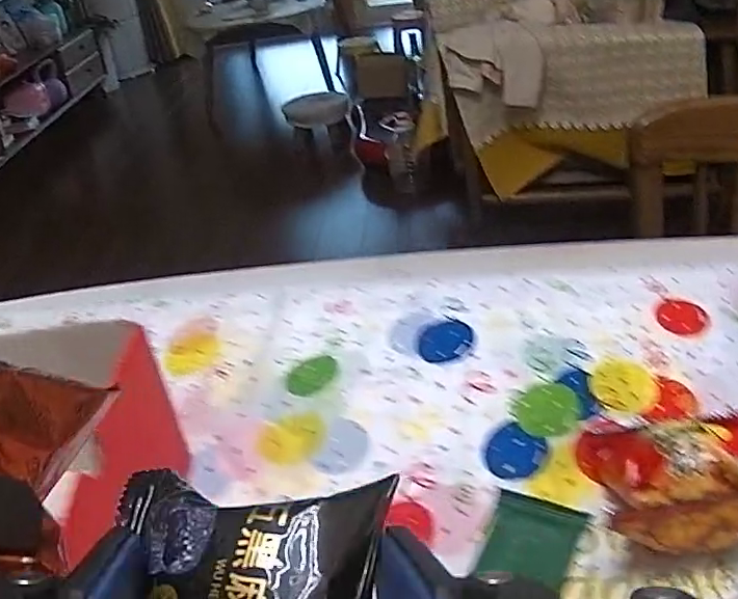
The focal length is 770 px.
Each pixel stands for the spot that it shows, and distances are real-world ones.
The straight-line distance between the spot at pixel (442,148) and the spot at pixel (643,79) is 0.86 meters.
The spot at pixel (46,130) has a depth from the camera of 3.86 meters.
In this photo, of the spot at pixel (245,302) and the spot at pixel (123,130), the one closer to the camera is the spot at pixel (245,302).
From the spot at pixel (251,584) to the spot at pixel (46,130) it is 4.22 meters.
The spot at pixel (245,302) and the spot at pixel (123,130) sit about 3.31 meters from each other.
Depth-wise, the spot at pixel (367,212) exceeds the spot at pixel (643,79) by 0.59 meters.
Of the spot at pixel (251,584) and the spot at pixel (442,148), the shallower in depth is the spot at pixel (251,584).
